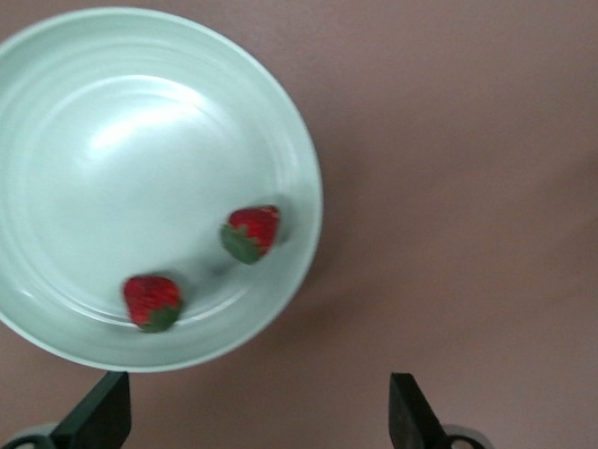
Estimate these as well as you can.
How far back from the lens is the spot at pixel 359,375 (centimetres)? Tell me briefly.
=> Its depth is about 30.7 cm.
For this image, is the camera closer to the spot at pixel 447,19 or not, when compared with the spot at pixel 471,331?
=> Yes.
Report the depth value at the spot at pixel 65,125. Measure in centimetres. Tell me briefly.
=> The spot at pixel 65,125 sits about 23.5 cm away.
Find the distance between the spot at pixel 424,387 and the camera. Measure in centimetres. Tell me briefly.
=> About 31.8 cm.
What's the range from the camera to the spot at pixel 265,45 (centimetres)? Tell me briefly.
=> Roughly 24.7 cm.
